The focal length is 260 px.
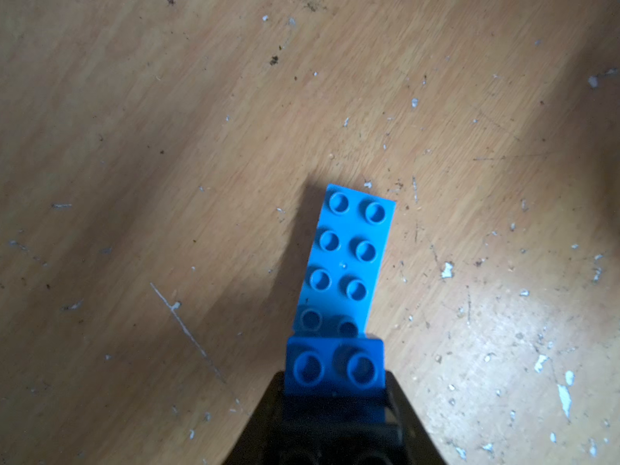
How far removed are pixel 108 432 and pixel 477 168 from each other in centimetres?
22.6

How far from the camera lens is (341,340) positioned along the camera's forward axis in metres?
0.077

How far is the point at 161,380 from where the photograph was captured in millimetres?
137

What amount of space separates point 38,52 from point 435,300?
24.1 centimetres

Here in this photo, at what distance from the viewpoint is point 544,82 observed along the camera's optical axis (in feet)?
0.418

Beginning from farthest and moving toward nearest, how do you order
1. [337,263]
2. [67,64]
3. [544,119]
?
[67,64]
[544,119]
[337,263]

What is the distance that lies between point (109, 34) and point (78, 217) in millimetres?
92

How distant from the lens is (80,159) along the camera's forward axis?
0.146m

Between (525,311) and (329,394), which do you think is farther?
(525,311)

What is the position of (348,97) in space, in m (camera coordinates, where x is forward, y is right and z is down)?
(0.136, 0.021, -0.066)

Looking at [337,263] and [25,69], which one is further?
[25,69]

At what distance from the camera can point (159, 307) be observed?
139 millimetres

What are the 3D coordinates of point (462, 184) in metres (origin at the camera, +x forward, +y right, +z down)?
(0.129, 0.078, -0.023)

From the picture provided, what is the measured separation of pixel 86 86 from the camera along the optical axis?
0.147 metres

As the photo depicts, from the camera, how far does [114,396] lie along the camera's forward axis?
13.9 centimetres

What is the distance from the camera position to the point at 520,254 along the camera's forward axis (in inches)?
4.90

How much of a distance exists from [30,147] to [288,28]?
0.148 metres

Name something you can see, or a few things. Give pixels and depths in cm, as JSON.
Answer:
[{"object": "long light blue brick", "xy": [345, 258], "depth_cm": 10.5}, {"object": "bench", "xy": [108, 161], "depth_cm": 14.5}, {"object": "dark blue brick", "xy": [334, 370], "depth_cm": 7.6}]
